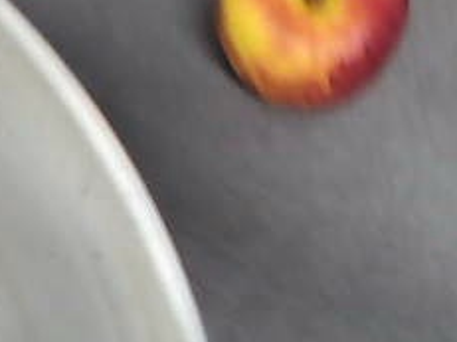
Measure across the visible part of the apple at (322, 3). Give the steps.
Real size ≈ 7.1 cm
Edges: (218, 3), (408, 3)
Apparent size = 408 − 218 = 190 px
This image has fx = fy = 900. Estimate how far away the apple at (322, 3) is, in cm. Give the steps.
Distance = focal length × real size ÷ apparent size = 900 × 7.1 ÷ 190 = 33.6 cm
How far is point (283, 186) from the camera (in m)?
0.36
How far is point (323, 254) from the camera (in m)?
0.36
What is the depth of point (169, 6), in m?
0.39
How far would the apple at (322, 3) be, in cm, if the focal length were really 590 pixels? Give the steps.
Distance = focal length × real size ÷ apparent size = 590 × 7.1 ÷ 190 = 22.0 cm
